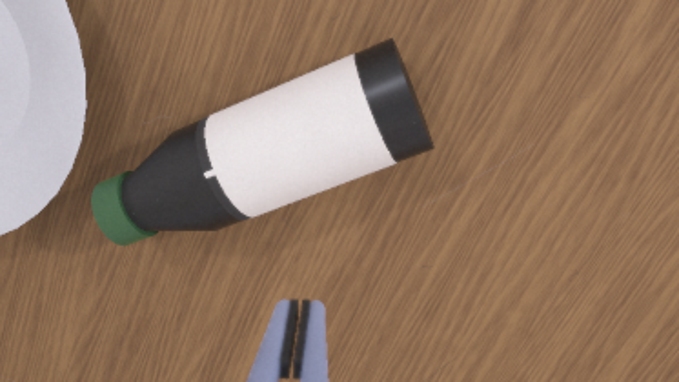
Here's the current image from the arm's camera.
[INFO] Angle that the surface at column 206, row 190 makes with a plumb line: 86°
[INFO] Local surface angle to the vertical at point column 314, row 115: 66°
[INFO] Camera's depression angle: 71°
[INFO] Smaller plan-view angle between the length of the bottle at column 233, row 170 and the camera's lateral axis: 23°
